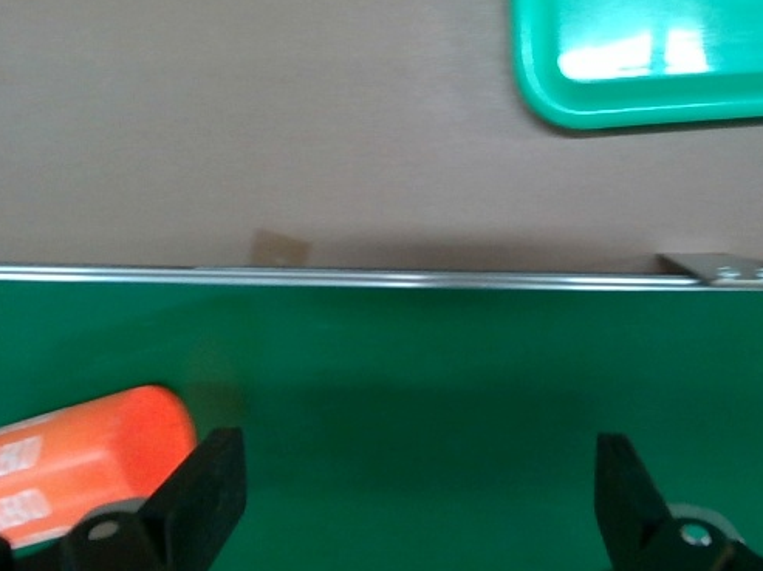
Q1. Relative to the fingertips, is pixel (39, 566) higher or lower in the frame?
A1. lower

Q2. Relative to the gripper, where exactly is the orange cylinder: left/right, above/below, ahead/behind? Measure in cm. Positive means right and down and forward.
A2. -13.1, +2.6, +3.8

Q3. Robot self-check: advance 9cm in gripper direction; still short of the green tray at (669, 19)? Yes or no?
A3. yes

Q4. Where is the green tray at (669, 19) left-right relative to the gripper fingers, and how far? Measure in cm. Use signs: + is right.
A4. +10.7

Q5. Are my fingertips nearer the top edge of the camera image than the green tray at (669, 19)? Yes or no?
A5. no

